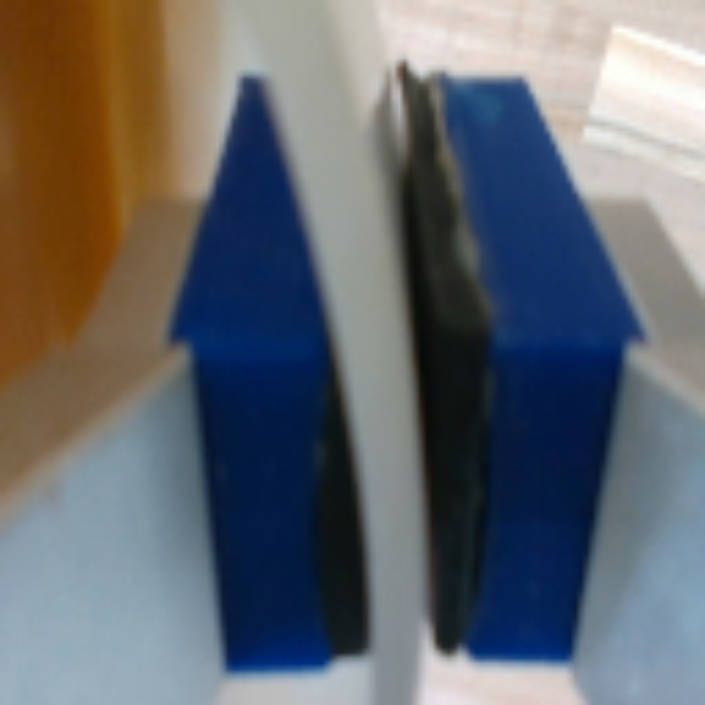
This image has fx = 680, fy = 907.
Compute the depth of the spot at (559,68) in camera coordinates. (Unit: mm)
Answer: Roughly 259 mm.
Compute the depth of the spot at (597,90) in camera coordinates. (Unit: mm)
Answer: Roughly 262 mm.
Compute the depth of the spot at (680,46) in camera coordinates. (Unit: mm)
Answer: Roughly 258 mm.
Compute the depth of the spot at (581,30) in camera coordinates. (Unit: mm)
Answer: Roughly 254 mm.
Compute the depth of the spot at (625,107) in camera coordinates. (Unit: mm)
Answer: Roughly 265 mm.
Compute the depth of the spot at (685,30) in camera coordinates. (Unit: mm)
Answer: Roughly 257 mm.
